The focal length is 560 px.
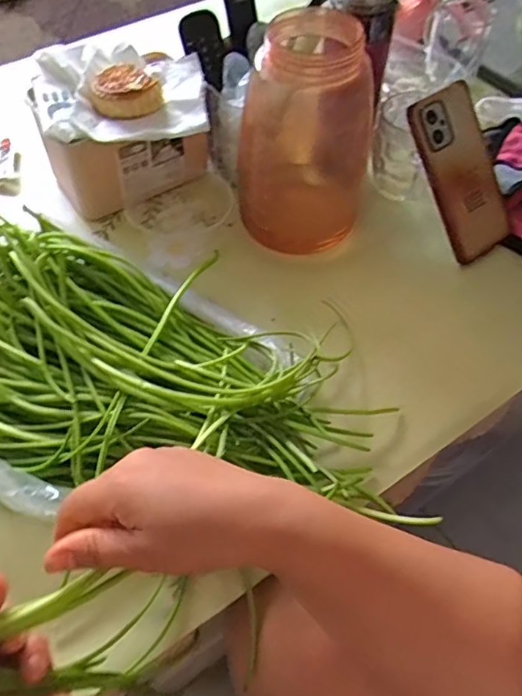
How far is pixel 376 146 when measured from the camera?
0.591 meters

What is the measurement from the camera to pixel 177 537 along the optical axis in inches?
11.52

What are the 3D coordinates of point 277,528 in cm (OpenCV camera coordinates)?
(0.9, 9.6, 29.7)

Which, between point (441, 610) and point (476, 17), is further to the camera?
point (476, 17)

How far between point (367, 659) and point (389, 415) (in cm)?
19.5

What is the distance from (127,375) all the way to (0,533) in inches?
5.89

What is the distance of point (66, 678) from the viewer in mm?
315

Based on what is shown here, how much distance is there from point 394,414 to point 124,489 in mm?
255

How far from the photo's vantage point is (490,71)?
78.8 centimetres

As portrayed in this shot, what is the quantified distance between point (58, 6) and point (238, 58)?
88.5 centimetres

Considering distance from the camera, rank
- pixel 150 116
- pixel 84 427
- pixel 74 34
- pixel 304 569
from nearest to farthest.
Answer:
pixel 304 569
pixel 84 427
pixel 150 116
pixel 74 34

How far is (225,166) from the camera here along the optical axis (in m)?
0.629

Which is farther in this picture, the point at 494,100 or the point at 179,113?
the point at 494,100

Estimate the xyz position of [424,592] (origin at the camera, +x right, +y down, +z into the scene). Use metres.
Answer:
(0.093, 0.139, 0.321)

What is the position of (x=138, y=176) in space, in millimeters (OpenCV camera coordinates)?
(-130, -182, 597)

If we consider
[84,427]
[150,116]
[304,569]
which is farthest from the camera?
[150,116]

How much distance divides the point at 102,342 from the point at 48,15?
109.1 cm

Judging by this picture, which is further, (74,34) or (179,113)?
(74,34)

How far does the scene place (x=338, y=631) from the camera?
0.332 metres

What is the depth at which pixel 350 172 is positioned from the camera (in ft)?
1.839

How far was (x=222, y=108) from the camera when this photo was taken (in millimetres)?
577

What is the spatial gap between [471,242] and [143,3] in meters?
1.093

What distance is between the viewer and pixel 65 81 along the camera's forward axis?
56.2 centimetres
